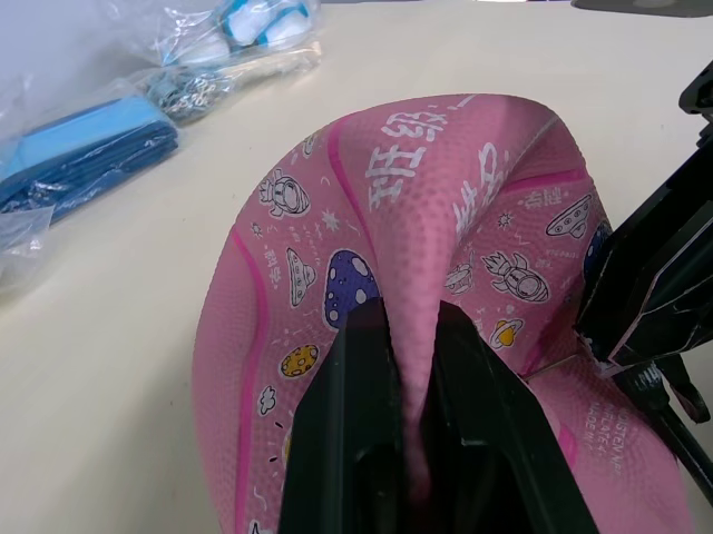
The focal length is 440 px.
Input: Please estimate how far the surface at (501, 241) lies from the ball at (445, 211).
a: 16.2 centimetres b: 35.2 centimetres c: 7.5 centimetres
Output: c
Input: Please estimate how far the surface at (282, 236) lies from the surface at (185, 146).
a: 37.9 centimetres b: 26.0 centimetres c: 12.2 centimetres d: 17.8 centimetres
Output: a
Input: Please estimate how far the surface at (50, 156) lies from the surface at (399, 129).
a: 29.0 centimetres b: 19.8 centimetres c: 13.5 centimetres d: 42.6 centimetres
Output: d
